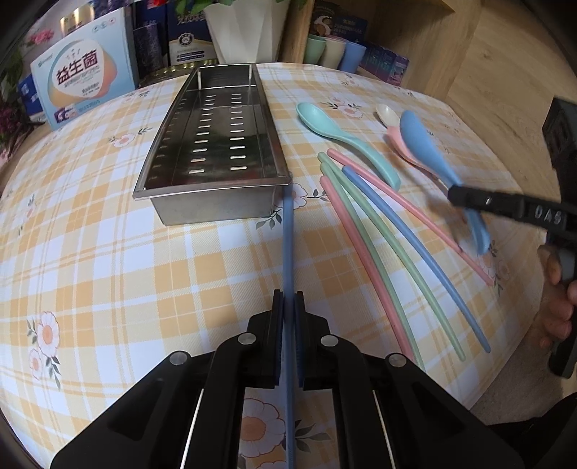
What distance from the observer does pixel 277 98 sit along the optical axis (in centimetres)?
27.1

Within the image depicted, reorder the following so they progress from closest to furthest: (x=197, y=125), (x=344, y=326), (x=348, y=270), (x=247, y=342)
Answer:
(x=247, y=342), (x=344, y=326), (x=348, y=270), (x=197, y=125)

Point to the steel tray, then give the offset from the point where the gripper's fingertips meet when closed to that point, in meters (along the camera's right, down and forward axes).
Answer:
[213,202], offset (-0.046, -0.058, 0.002)

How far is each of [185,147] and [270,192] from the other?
124 mm

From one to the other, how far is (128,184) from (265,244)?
0.467 feet

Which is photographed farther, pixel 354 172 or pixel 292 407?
pixel 354 172

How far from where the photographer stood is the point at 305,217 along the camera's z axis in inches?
6.49

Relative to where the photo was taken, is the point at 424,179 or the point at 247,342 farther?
the point at 424,179

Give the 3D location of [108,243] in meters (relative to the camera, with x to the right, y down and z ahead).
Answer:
(-0.139, 0.003, 0.131)

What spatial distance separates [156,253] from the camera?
13.4 centimetres

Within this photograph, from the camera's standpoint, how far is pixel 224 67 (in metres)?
0.255

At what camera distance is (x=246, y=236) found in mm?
150

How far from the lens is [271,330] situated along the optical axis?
85mm

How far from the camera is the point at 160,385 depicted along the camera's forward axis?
52 mm

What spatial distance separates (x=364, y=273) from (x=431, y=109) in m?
0.550

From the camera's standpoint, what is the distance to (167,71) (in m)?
0.403

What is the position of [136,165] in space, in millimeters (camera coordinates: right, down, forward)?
(-150, -74, 175)

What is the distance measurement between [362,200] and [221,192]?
0.379 feet
